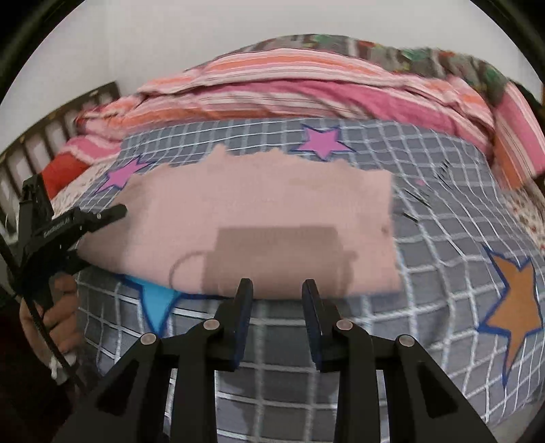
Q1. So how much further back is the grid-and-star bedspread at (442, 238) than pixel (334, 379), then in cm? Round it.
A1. 6 centimetres.

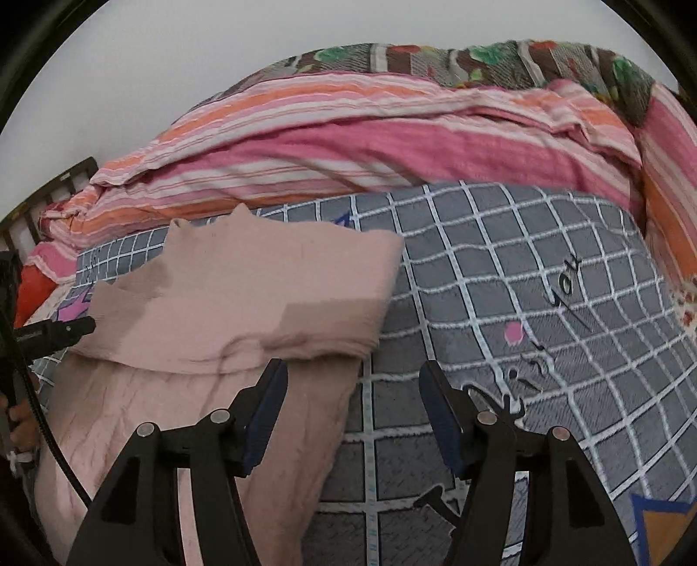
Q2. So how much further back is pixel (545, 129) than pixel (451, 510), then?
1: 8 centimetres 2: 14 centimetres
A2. 2: 14 centimetres

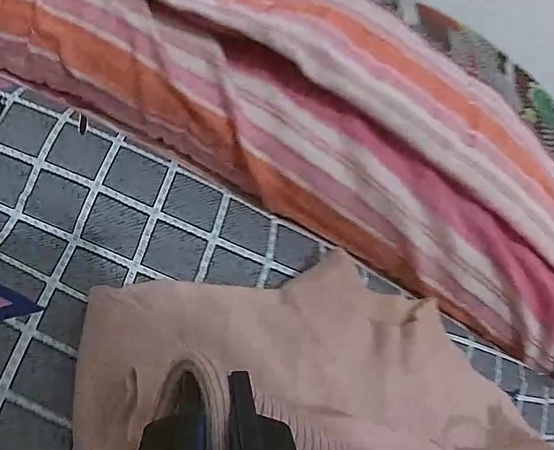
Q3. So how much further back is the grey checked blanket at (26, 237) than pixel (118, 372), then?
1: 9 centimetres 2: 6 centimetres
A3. 2: 6 centimetres

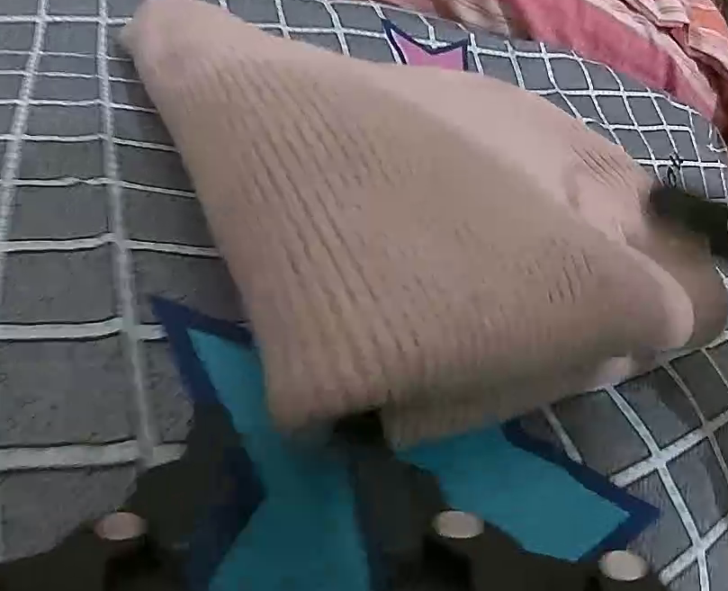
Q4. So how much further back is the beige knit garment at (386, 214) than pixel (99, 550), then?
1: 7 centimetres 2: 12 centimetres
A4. 1: 7 centimetres

